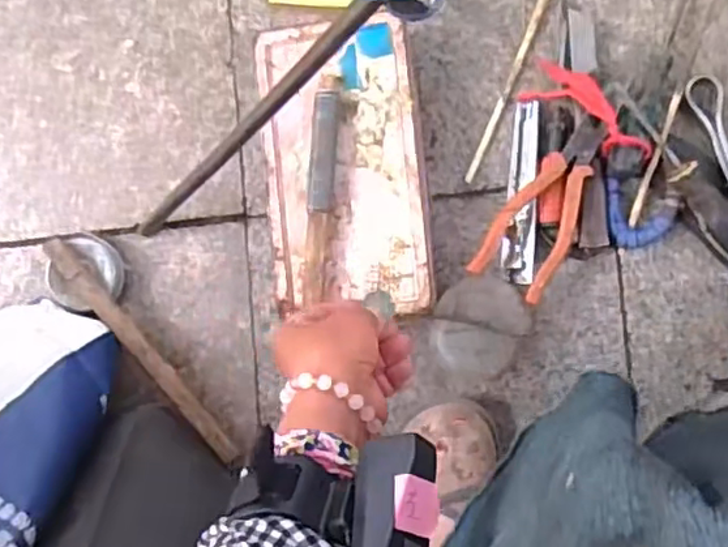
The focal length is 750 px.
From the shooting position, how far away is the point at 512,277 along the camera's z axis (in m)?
0.56

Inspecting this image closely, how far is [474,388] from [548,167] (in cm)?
17.4

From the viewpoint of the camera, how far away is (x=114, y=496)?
1.699ft

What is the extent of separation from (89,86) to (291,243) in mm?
232

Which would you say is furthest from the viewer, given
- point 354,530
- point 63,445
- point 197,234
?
point 197,234

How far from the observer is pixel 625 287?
0.55 m

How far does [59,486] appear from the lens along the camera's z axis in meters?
0.50

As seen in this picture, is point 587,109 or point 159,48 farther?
point 159,48

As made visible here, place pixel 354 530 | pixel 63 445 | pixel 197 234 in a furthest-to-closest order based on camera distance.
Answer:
pixel 197 234
pixel 63 445
pixel 354 530

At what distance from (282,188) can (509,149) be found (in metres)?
0.17

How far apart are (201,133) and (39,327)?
196 mm

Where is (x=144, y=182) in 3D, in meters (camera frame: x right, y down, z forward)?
(-0.180, -0.075, 0.631)

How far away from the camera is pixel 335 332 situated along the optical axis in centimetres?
42.9

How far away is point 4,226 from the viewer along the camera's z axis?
658mm

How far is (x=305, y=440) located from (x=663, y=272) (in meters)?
0.33

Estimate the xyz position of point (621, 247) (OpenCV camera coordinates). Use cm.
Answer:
(18.8, -1.9, 54.3)

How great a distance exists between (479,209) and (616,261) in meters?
0.11

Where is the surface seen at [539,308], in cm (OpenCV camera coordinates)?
(13.3, 2.7, 56.6)

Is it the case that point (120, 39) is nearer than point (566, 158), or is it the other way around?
point (566, 158)

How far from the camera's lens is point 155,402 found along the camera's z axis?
2.029 feet

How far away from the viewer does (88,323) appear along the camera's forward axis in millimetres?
598

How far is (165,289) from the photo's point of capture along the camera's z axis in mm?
625

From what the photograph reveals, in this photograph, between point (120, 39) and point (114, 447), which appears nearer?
point (114, 447)
